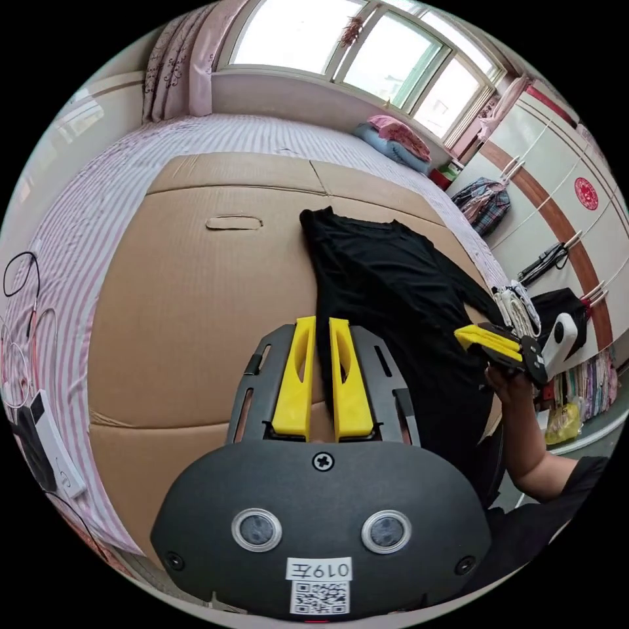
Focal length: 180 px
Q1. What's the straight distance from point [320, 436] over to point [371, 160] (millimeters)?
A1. 1563

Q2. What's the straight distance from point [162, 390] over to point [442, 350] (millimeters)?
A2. 562

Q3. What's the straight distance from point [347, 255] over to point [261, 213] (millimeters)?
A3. 242

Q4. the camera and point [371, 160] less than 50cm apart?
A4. no

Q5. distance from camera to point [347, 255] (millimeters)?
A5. 413

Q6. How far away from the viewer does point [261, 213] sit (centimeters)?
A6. 40.8

